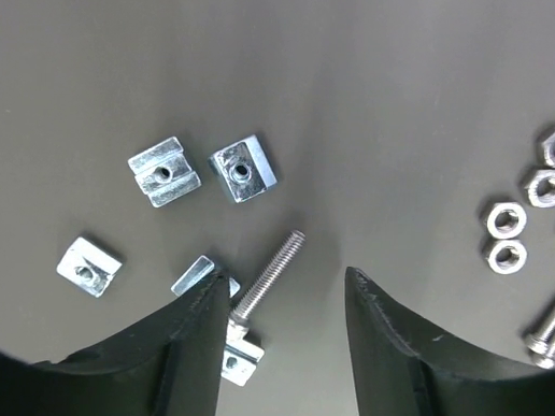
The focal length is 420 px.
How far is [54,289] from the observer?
0.17 metres

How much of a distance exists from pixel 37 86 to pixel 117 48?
32 mm

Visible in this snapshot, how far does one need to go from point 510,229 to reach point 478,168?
1.01 inches

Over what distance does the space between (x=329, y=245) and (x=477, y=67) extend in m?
0.08

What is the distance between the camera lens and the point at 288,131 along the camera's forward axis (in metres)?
0.15

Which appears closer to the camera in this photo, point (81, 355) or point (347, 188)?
point (81, 355)

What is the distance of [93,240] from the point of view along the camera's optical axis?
160 mm

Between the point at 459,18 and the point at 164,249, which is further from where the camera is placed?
the point at 164,249

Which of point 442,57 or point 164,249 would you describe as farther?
point 164,249

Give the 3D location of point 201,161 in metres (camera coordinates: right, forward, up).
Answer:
(-0.027, 0.151, 0.016)

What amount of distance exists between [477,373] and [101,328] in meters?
0.15

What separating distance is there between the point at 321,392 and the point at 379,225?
0.253ft

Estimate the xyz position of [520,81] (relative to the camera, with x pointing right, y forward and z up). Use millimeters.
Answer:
(81, 140, 43)

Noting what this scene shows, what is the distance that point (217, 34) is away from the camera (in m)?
0.14

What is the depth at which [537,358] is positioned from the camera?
6.55 inches

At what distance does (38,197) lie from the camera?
0.16m

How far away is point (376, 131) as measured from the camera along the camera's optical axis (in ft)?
0.48

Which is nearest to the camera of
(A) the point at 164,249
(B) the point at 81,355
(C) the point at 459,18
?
(B) the point at 81,355

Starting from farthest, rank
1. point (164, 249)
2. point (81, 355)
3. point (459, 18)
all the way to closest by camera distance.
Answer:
point (164, 249) → point (459, 18) → point (81, 355)

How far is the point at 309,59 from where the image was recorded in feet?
0.46

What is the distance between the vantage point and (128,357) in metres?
0.07

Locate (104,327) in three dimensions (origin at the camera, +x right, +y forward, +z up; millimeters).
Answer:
(-70, 170, -49)

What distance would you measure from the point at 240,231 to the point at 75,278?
0.07m
